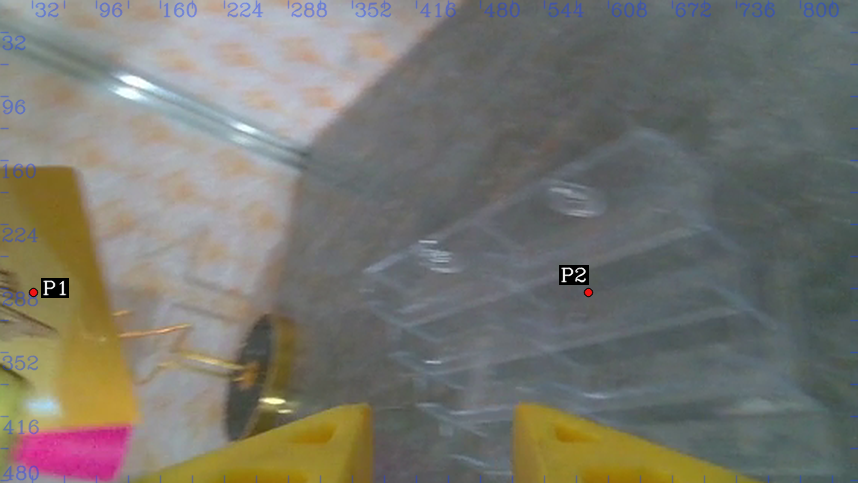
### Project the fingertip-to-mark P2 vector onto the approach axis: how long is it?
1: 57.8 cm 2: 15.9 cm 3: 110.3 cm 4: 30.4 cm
2

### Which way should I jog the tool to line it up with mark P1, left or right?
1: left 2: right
1

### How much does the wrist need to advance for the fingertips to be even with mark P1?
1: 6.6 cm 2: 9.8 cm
1

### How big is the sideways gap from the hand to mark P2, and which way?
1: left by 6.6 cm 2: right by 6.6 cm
2

